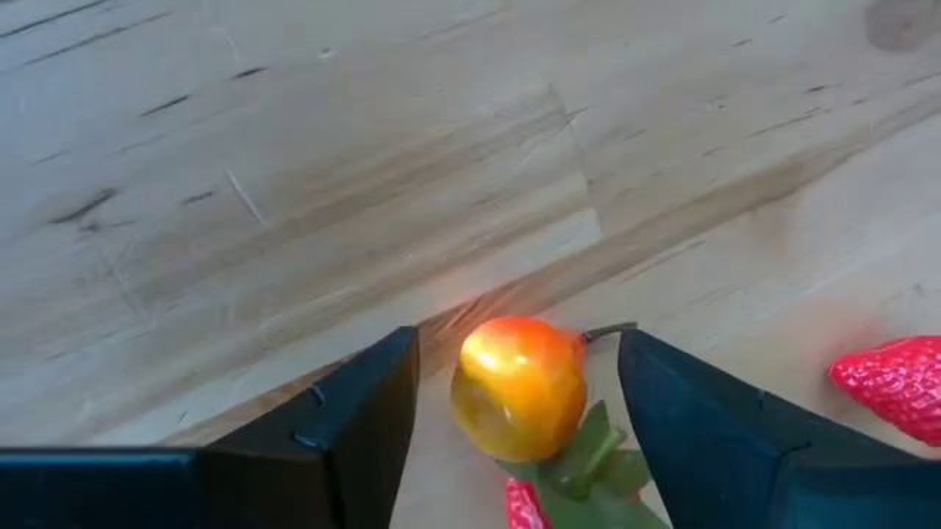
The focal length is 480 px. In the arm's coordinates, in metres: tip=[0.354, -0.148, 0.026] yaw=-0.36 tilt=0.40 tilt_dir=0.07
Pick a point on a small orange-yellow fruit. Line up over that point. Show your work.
Small orange-yellow fruit: at (513, 390)
Going straight down, the gripper lands at: (517, 351)
Error right in the image: about -0.007 m
Error up in the image: about -0.002 m
Image right, in the arm's axes = (cos(yaw), sin(yaw)) = (cos(-0.36), sin(-0.36)) = (0.936, -0.352)
Image up, in the arm's axes = (-sin(yaw), cos(yaw)) = (0.352, 0.936)
Move = error right * image right + error up * image up = -0.007 * (0.936, -0.352) + (-0.002) * (0.352, 0.936) = (-0.007, 0.001) m
Goal = tip + move = (0.354, -0.148) + (-0.007, 0.001) = (0.347, -0.147) m
Distance to move = sqrt((-0.007)^2 + 0.001^2) = 0.007 m
Lined up to begin with (within 0.02 m)? 0.007 < 0.02, so yes
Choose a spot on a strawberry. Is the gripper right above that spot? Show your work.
Strawberry: at (890, 385)
Going straight down, the gripper lands at: (517, 351)
Error right in the image: about 0.113 m
Error up in the image: about -0.019 m
Image right, in the arm's axes = (cos(yaw), sin(yaw)) = (cos(-0.36), sin(-0.36)) = (0.936, -0.352)
Image up, in the arm's axes = (-sin(yaw), cos(yaw)) = (0.352, 0.936)
Move = error right * image right + error up * image up = 0.113 * (0.936, -0.352) + (-0.019) * (0.352, 0.936) = (0.099, -0.058) m
Goal = tip + move = (0.354, -0.148) + (0.099, -0.058) = (0.453, -0.206) m
Distance to move = sqrt(0.099^2 + (-0.058)^2) = 0.115 m
Lined up (within 0.02 m)? 0.115 >= 0.02, so no
